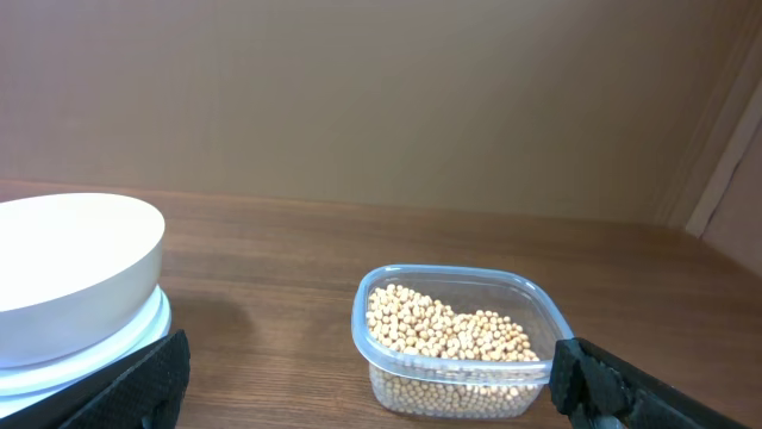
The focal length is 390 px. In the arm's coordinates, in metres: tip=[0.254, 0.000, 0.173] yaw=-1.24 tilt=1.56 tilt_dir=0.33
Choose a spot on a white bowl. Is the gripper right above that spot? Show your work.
White bowl: at (80, 238)
Going straight down, the gripper lands: below the image
Error right in the image ≈ -0.264 m
Error up in the image ≈ 0.231 m
Image right, in the arm's axes = (cos(yaw), sin(yaw)) = (cos(-1.24), sin(-1.24)) = (0.325, -0.946)
Image up, in the arm's axes = (-sin(yaw), cos(yaw)) = (0.946, 0.325)
Move = error right × image right + error up × image up = -0.264 × (0.325, -0.946) + 0.231 × (0.946, 0.325) = (0.133, 0.325) m
Target = tip + move = (0.254, 0.000) + (0.133, 0.325) = (0.387, 0.325) m
Distance to move = √(0.133² + 0.325²) = 0.351 m
Lined up (within 0.02 m)? 0.351 ≥ 0.02, so no
